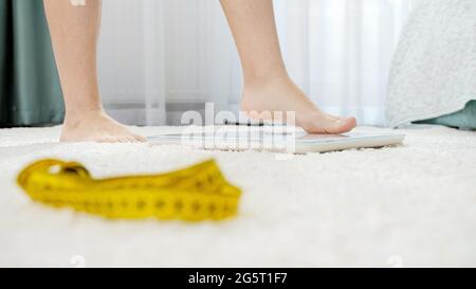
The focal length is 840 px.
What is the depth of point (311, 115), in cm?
122.5
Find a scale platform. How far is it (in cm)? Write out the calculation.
Pixel: (275, 139)
Edges: (148, 139), (402, 141)
Size in pixels = √((402 - 148)² + (141 - 139)²) = 254 px
True size ≈ 34.8 cm
Depth = focal length × true size / size in pixels = 840 × 34.8 / 254 = 115.1 cm
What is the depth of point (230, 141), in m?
1.136
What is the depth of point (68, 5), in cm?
124.4
